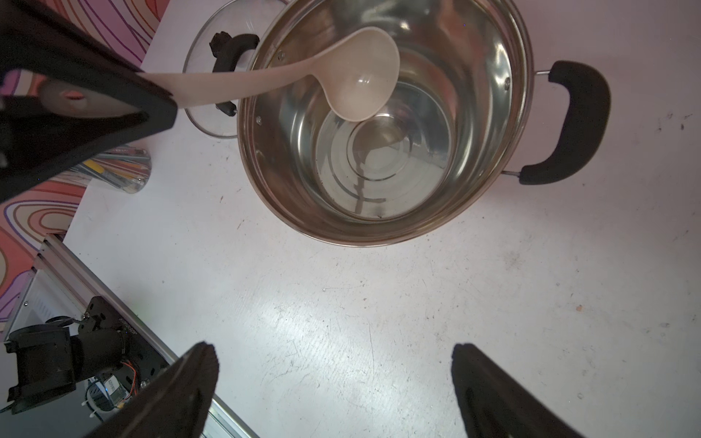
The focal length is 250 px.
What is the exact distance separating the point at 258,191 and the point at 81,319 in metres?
0.471

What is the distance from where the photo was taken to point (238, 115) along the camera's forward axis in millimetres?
260

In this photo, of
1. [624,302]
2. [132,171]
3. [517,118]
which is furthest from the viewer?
[132,171]

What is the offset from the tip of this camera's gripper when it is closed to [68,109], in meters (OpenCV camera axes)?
(-0.115, -0.094, 0.008)

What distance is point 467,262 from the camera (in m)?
0.285

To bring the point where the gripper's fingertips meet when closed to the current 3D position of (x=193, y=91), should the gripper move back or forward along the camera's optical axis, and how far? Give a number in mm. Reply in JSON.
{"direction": "forward", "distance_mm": 45}

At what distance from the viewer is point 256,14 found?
0.427m

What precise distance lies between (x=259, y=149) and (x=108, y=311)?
1.330 feet

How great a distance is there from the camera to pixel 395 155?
32.9 centimetres

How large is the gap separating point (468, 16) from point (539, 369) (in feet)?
1.080

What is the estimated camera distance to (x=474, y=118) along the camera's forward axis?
0.833 feet

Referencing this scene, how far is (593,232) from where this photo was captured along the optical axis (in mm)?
254

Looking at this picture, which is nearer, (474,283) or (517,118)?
(517,118)

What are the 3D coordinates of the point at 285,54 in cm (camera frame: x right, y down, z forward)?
(-6.1, -17.6, 28.3)

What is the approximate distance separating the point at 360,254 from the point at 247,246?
6.98 inches

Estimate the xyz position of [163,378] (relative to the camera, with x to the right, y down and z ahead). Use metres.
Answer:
(-0.053, 0.046, 0.075)

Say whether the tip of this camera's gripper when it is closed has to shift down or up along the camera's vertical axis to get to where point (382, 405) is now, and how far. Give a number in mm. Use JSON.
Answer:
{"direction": "down", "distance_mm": 157}

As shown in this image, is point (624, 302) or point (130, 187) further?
point (130, 187)

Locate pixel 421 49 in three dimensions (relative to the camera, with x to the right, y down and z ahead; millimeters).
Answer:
(95, -180, 281)

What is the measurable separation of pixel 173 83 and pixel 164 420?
140 millimetres

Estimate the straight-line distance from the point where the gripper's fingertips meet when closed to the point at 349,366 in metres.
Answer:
0.248

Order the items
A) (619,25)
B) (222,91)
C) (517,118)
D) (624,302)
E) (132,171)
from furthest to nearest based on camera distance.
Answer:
(132,171) > (619,25) > (624,302) > (517,118) > (222,91)

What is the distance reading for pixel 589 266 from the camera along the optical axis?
9.93 inches

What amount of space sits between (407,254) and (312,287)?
13.4cm

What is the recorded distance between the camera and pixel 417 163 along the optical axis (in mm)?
318

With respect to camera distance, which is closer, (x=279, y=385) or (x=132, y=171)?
(x=279, y=385)

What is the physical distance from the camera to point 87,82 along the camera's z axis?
95 millimetres
